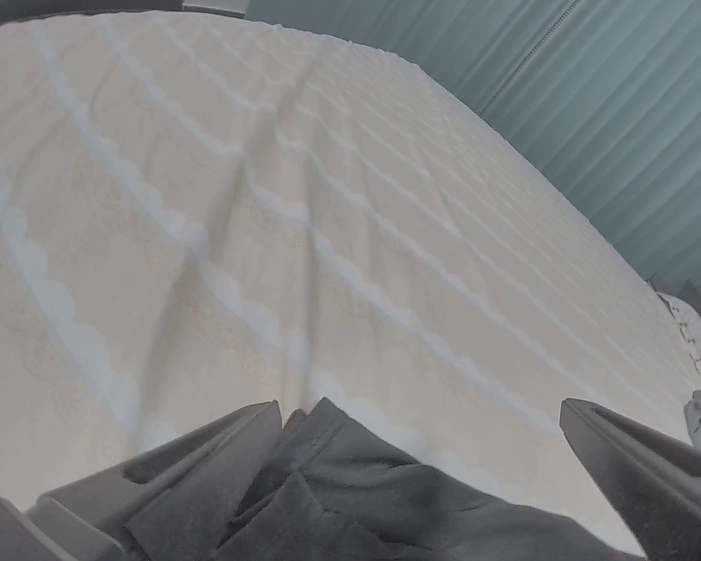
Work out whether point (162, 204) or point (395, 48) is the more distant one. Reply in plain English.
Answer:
Ranking point (162, 204) and point (395, 48) by depth, the farther comes out as point (395, 48).
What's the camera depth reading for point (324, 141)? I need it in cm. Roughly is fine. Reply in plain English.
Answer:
The camera depth at point (324, 141) is 30 centimeters.
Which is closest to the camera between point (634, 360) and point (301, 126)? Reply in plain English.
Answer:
Of the two, point (634, 360) and point (301, 126), the one nearest the camera is point (301, 126).
